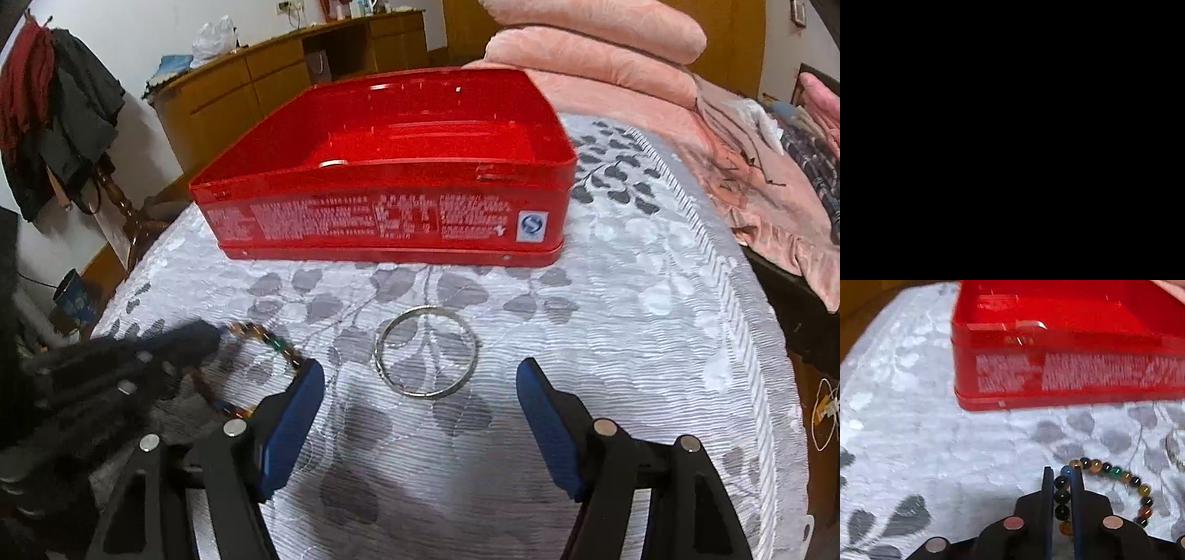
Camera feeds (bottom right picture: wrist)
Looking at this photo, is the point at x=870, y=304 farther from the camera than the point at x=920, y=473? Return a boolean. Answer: True
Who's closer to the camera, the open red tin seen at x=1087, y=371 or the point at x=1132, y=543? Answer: The point at x=1132, y=543.
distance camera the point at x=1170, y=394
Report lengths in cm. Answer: 19.7 cm.
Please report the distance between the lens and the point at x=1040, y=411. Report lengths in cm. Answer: 18.8 cm.
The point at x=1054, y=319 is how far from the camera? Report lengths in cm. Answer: 29.9 cm.
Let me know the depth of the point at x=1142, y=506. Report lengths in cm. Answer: 13.4 cm.
